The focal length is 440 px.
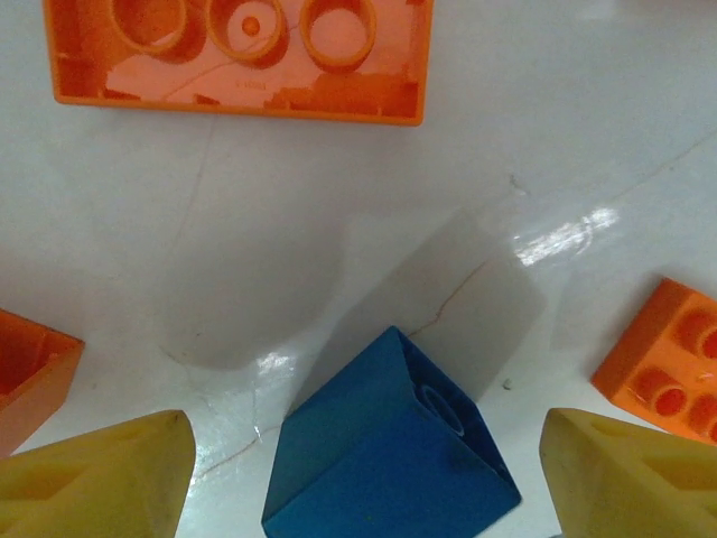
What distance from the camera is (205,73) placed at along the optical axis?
82 millimetres

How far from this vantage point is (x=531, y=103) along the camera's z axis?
0.300 feet

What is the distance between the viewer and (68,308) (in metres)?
0.100

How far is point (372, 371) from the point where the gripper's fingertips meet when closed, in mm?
13

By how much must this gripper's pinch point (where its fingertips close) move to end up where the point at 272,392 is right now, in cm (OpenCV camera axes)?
(-2.3, -0.4, 1.4)

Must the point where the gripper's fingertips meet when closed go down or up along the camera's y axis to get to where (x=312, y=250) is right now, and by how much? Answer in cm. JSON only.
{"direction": "up", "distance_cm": 3.9}

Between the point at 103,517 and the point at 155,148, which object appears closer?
the point at 103,517

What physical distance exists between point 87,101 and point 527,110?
83 millimetres

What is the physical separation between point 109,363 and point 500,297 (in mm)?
94

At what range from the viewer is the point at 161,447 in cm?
8.1

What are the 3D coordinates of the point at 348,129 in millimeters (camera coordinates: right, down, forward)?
(-2, -29, 91)

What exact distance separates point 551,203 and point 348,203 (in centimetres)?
4.5

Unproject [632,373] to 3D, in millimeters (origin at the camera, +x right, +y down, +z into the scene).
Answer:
(63, 24, 101)

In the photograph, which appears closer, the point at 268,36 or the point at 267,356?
the point at 268,36

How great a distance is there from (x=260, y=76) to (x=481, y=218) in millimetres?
54

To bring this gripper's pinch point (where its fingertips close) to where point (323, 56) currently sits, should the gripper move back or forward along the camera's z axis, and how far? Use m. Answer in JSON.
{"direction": "back", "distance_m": 0.017}

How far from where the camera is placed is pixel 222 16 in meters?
0.077

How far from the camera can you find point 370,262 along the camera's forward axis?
0.100m

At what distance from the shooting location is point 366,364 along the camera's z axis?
9.8cm

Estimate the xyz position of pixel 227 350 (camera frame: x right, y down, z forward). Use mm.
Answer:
(-31, 19, 104)

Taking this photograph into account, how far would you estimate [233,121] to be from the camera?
9.0 cm

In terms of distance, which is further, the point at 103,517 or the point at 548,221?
the point at 548,221

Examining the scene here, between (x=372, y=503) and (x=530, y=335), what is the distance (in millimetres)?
54

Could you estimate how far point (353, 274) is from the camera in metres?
0.100

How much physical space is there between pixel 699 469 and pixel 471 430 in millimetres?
40
